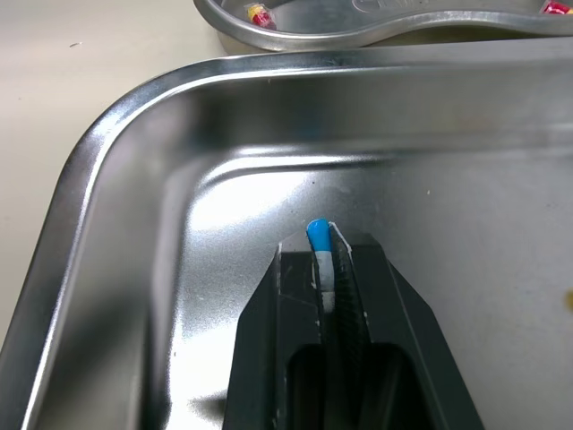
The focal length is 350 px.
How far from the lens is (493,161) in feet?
0.386

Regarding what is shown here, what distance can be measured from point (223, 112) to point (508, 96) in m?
0.093

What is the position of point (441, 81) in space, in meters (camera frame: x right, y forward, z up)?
(0.049, 0.110, 0.042)

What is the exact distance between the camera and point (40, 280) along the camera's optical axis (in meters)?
0.078

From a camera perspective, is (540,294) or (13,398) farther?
(540,294)

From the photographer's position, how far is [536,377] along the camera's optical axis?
8.6cm

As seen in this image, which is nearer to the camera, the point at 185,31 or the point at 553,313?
the point at 553,313

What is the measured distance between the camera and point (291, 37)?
4.76 inches

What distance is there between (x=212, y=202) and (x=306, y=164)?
34 millimetres

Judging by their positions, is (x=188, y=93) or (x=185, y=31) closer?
(x=188, y=93)

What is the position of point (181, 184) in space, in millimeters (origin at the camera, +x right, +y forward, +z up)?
(-34, 112, 10)

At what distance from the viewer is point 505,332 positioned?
0.091 meters

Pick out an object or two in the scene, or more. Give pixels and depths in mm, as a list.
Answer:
- blue-white capsule (317, 235): 98 mm

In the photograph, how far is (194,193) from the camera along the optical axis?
11.4 cm

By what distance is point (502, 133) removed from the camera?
0.118 meters

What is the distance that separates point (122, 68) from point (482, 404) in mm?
169

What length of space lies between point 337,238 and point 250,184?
0.038 meters

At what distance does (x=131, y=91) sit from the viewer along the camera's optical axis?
0.104m
